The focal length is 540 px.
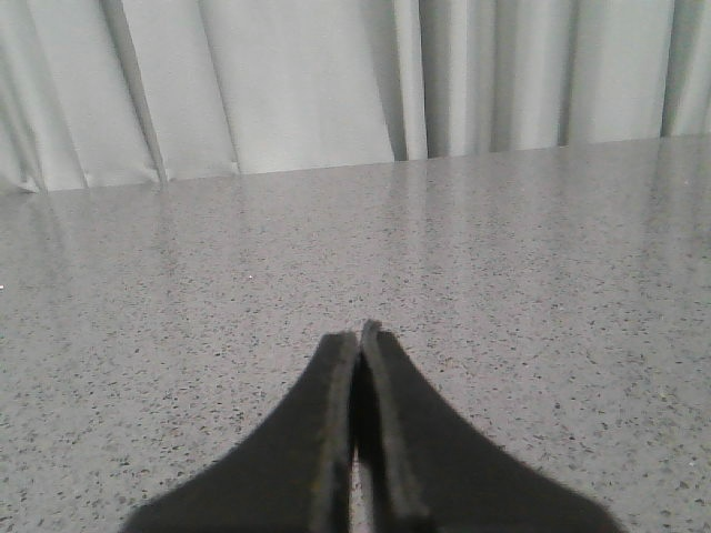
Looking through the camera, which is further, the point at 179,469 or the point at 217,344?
the point at 217,344

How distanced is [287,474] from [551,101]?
2.314 ft

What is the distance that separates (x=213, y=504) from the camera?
0.060 meters

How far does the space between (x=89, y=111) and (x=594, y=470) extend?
0.631 meters

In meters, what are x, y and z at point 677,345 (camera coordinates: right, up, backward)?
(0.162, -0.053, -0.277)

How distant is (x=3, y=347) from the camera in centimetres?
32.3

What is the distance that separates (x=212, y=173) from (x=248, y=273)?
0.317 meters

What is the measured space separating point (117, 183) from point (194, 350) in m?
0.439

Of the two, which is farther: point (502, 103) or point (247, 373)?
point (502, 103)

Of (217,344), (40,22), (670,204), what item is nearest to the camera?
(217,344)

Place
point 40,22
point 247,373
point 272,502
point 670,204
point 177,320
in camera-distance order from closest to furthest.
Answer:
point 272,502
point 247,373
point 177,320
point 670,204
point 40,22

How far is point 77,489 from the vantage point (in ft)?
0.706

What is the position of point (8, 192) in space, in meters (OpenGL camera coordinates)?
(-0.425, 0.060, -0.670)

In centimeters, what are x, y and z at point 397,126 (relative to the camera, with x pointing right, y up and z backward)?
(5.2, 14.7, -69.0)

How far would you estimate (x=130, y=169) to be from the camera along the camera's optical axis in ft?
2.185

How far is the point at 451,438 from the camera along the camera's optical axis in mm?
76

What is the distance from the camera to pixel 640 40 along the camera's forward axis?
26.60 inches

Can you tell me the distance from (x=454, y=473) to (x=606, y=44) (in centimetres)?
74.6

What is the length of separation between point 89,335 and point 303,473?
304mm

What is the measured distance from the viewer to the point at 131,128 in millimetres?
647

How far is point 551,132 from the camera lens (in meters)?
0.708

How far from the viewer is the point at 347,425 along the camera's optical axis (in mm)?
86
